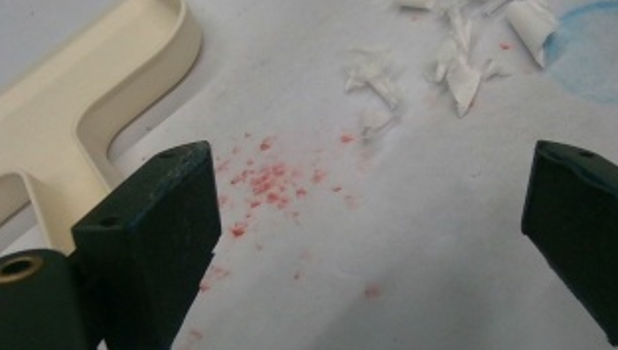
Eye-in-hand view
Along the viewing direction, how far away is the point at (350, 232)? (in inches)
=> 5.4 in
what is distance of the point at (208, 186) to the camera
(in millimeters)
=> 101 mm
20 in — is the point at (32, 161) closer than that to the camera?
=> Yes
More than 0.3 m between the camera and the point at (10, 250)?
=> No
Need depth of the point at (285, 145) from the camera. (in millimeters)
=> 167 mm
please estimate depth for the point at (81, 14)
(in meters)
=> 0.282 m
